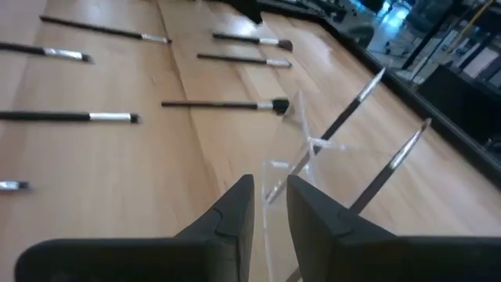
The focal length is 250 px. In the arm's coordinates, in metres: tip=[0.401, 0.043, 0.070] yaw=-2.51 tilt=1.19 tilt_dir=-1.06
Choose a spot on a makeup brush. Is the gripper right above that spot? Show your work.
Makeup brush: pixel (282, 43)
Going straight down, the gripper lands at: (226, 262)
Error right in the picture ≈ 0.075 m
Error up in the picture ≈ 0.377 m
Picture right, in the arm's axes = (cos(yaw), sin(yaw)) = (cos(-2.51), sin(-2.51)) = (-0.807, -0.590)
Picture up, in the arm's axes = (-sin(yaw), cos(yaw)) = (0.590, -0.807)
Move = error right × picture right + error up × picture up = 0.075 × (-0.807, -0.590) + 0.377 × (0.590, -0.807) = (0.162, -0.348) m
New position = tip + move = (0.401, 0.043) + (0.162, -0.348) = (0.563, -0.305) m
Length of the move = √(0.162² + (-0.348)²) = 0.384 m
Lined up (within 0.02 m)? 0.384 ≥ 0.02, so no
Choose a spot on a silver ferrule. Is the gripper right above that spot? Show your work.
Silver ferrule: pixel (52, 52)
Going straight down, the gripper lands at: (226, 262)
Error right in the picture ≈ -0.190 m
Error up in the picture ≈ 0.176 m
Picture right, in the arm's axes = (cos(yaw), sin(yaw)) = (cos(-2.51), sin(-2.51)) = (-0.807, -0.590)
Picture up, in the arm's axes = (-sin(yaw), cos(yaw)) = (0.590, -0.807)
Move = error right × picture right + error up × picture up = -0.190 × (-0.807, -0.590) + 0.176 × (0.590, -0.807) = (0.257, -0.030) m
New position = tip + move = (0.401, 0.043) + (0.257, -0.030) = (0.658, 0.013) m
Length of the move = √(0.257² + (-0.030)²) = 0.259 m
Lined up (within 0.02 m)? 0.259 ≥ 0.02, so no
